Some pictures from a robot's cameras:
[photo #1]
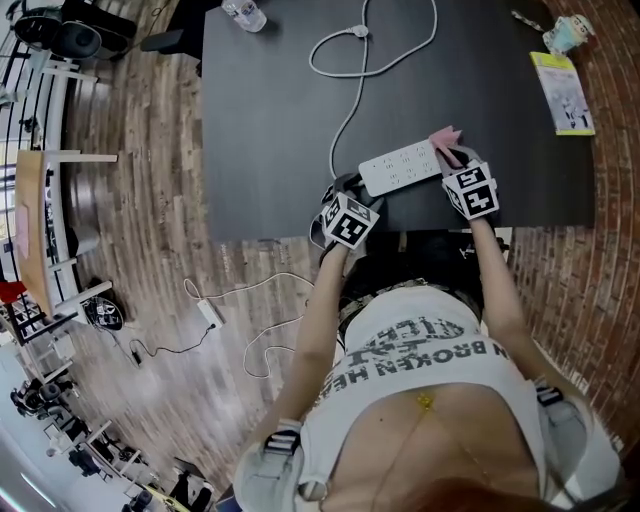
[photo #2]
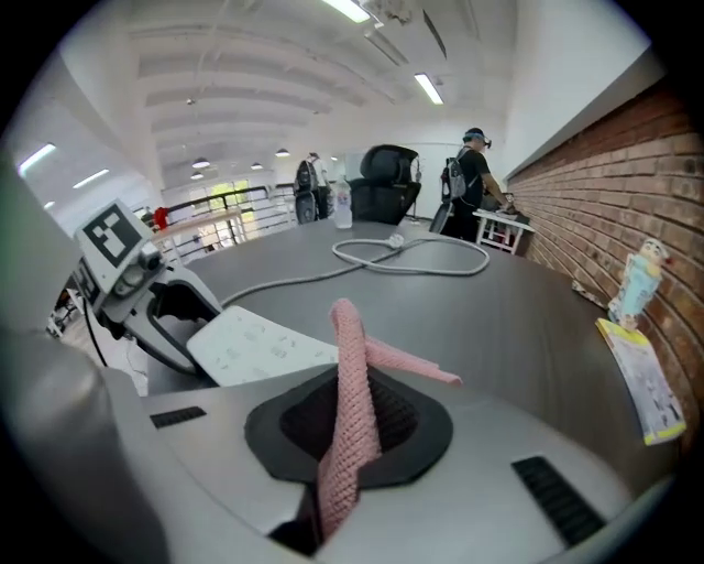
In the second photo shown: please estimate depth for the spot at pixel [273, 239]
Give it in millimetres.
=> About 541 mm.
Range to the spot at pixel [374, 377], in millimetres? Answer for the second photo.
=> About 80 mm.
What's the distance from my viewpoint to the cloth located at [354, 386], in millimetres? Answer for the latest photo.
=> About 78 mm.
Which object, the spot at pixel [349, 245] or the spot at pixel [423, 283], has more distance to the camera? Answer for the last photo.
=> The spot at pixel [349, 245].
